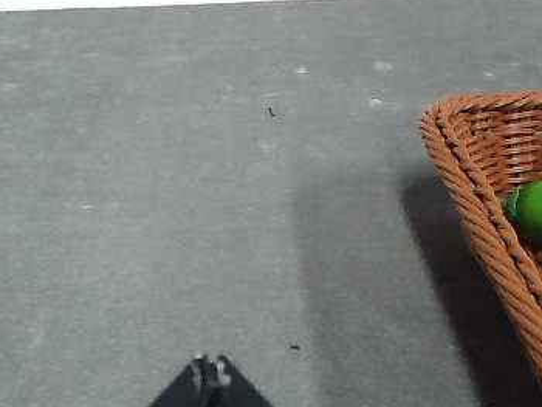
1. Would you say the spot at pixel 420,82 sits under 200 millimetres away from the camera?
no
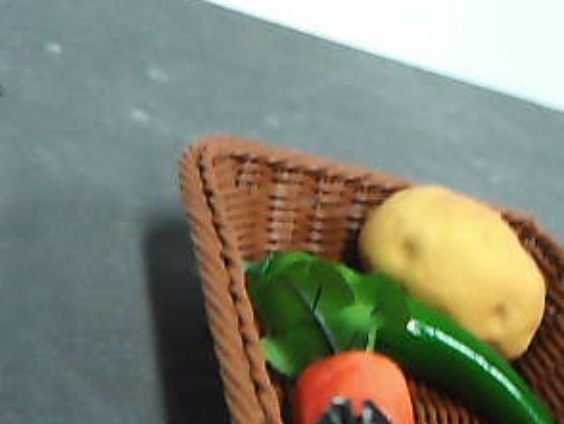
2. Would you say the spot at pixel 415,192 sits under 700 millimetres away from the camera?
yes
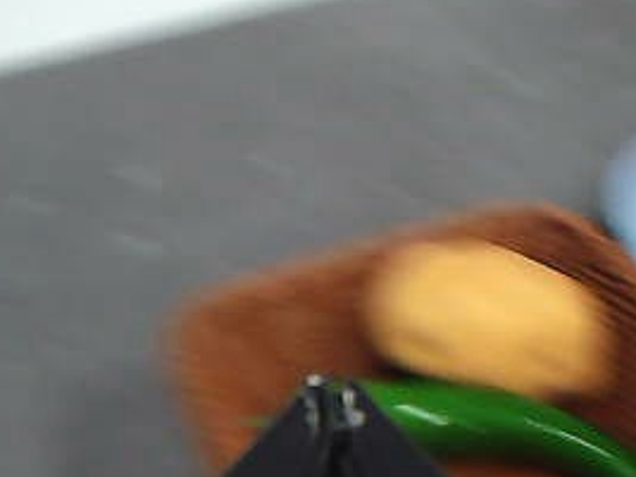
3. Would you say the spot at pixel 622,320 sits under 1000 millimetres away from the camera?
yes
